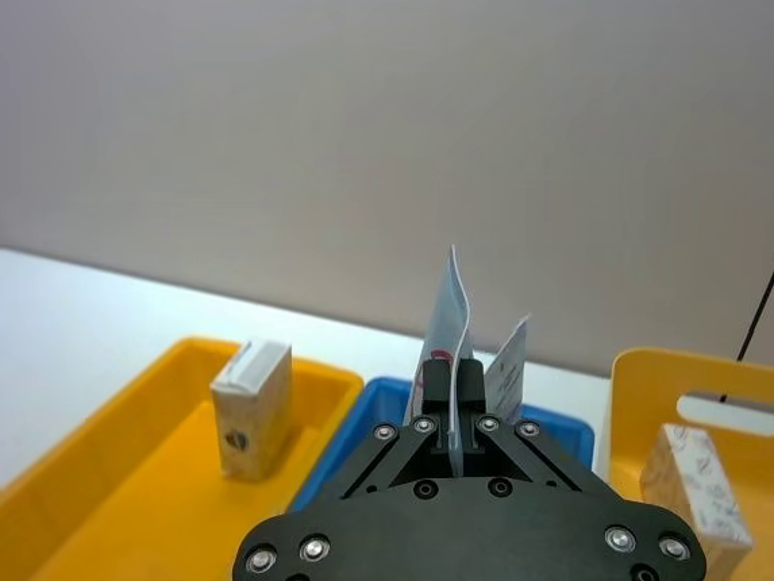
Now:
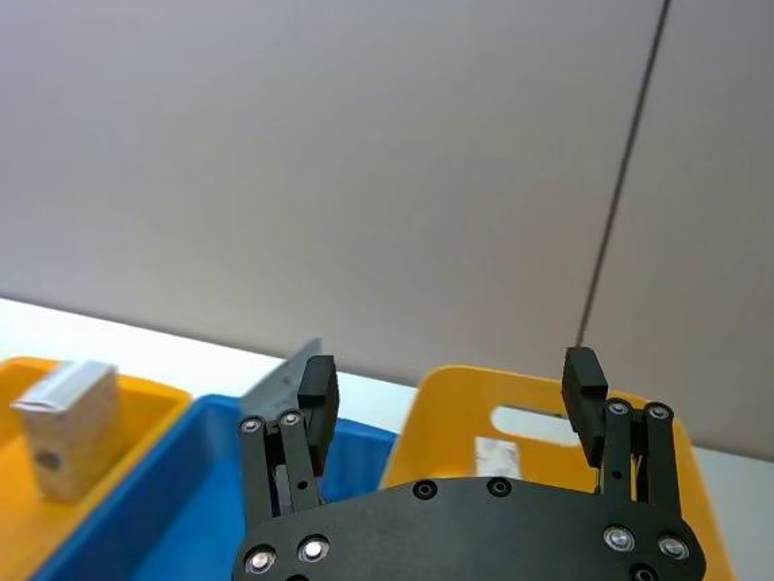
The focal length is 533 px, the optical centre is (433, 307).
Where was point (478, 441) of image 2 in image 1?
[667, 428]
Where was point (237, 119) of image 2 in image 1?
[393, 85]
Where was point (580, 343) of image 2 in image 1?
[760, 322]
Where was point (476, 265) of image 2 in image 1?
[647, 237]
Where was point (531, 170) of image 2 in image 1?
[727, 129]
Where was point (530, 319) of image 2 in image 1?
[704, 295]
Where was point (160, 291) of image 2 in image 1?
[298, 267]
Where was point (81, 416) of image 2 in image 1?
[266, 398]
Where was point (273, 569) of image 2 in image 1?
on the gripper
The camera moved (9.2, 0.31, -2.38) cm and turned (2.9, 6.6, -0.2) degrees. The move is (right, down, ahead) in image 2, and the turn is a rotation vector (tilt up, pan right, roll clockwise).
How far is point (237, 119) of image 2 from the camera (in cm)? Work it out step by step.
Same point in image 1: (393, 85)
Lens distortion: small
Without the rotation = (393, 85) rotated by (-2.9, -6.6, 0.2) degrees = (333, 113)
Disparity in x = 333 − 237 = 96 px
Pixels from centre = 333 − 433 = -100 px
Depth = (focal length × move right − pixels from centre × move ahead) / disparity = (533 × 9.2 − (-100) × (-2.38)) / 96 = (4903.6 − 238) / 96 = 4665.6 / 96 = 48.6 cm
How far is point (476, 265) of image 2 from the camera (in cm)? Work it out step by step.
Same point in image 1: (647, 237)
Lens distortion: small
Without the rotation = (647, 237) rotated by (-2.9, -6.6, 0.2) degrees = (578, 267)
Disparity in x = 578 − 476 = 102 px
Pixels from centre = 578 − 433 = 145 px
Depth = (focal length × move right − pixels from centre × move ahead) / disparity = (533 × 9.2 − 145 × (-2.38)) / 102 = (4903.6 − (-345.1)) / 102 = 5248.7 / 102 = 51.5 cm
